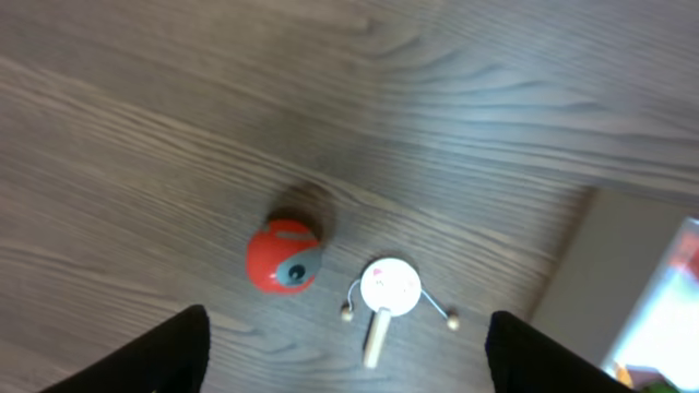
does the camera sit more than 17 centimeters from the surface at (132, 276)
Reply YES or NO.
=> YES
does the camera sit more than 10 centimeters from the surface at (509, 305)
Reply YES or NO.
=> YES
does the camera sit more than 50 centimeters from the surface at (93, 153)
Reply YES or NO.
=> NO
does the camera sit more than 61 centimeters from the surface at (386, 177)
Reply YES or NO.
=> NO
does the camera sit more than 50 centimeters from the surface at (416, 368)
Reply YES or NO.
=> NO
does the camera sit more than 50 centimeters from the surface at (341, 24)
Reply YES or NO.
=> NO
